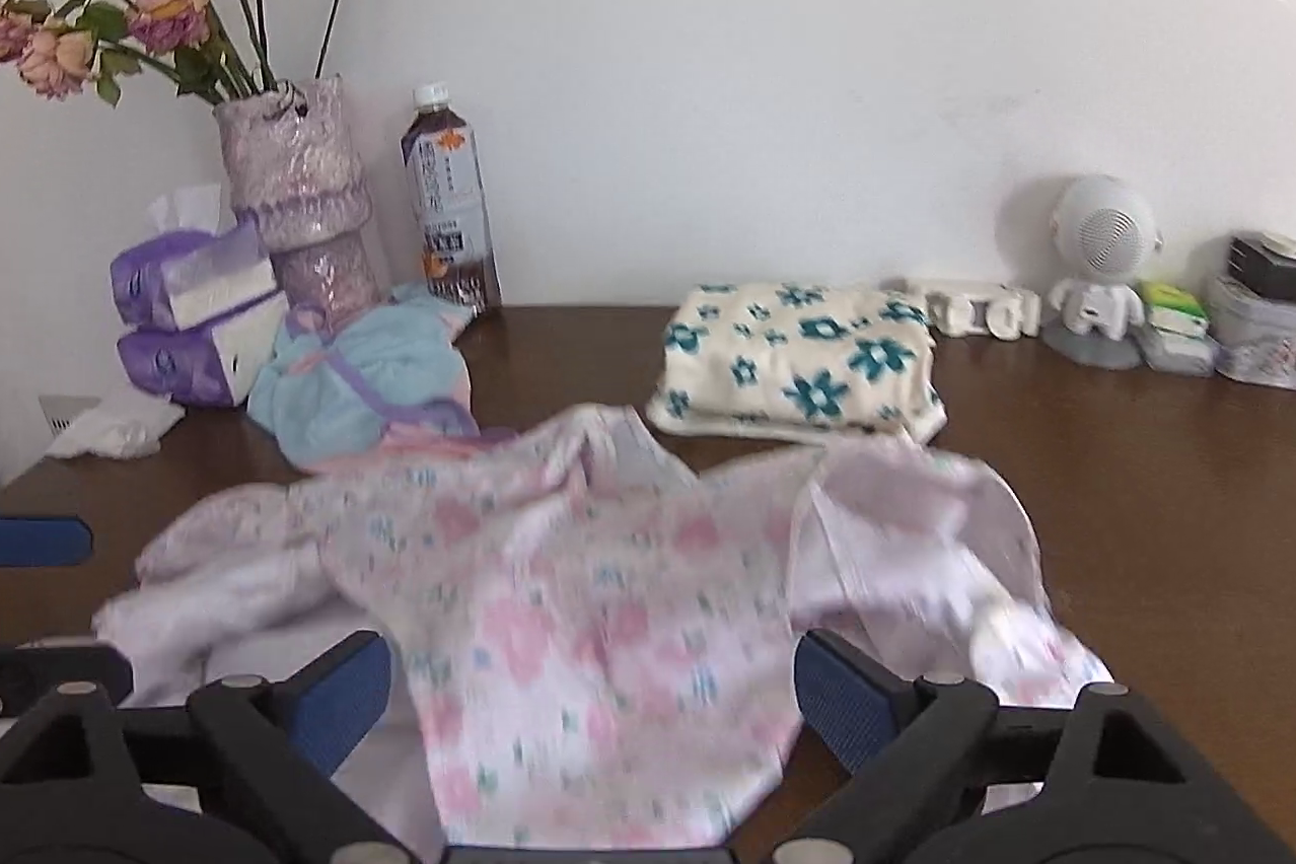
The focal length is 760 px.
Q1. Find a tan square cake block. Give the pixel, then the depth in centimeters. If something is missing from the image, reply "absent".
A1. absent

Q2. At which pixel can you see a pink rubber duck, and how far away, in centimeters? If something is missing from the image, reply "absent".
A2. absent

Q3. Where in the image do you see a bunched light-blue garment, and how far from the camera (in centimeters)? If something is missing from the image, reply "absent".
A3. (363,390), 51 cm

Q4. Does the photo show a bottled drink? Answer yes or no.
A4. Yes.

